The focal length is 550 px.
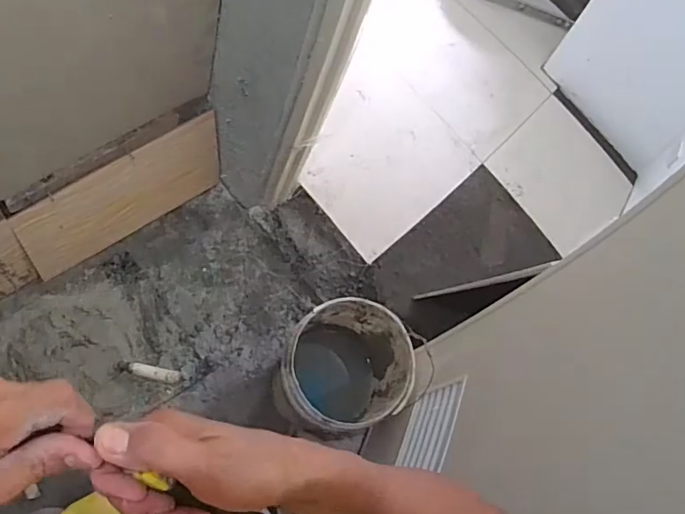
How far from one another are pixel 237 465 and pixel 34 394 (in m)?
0.114

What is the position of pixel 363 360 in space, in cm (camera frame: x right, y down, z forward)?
(7.1, 29.6, 156.8)

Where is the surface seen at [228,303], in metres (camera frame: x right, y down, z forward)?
(-0.324, 0.134, 1.536)

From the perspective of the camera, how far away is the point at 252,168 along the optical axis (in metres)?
1.465

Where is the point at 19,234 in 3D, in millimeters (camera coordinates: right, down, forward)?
(-791, -47, 1172)

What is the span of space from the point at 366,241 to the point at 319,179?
234 mm

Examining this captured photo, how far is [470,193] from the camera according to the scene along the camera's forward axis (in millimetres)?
1796

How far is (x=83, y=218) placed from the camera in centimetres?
127.3

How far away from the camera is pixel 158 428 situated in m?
0.266

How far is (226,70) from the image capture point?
124.1cm

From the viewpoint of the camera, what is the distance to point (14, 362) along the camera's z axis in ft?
4.091

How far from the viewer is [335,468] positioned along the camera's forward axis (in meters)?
0.327

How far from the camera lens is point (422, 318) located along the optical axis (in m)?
1.654

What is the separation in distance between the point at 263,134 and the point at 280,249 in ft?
1.337

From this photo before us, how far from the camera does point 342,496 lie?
0.329m
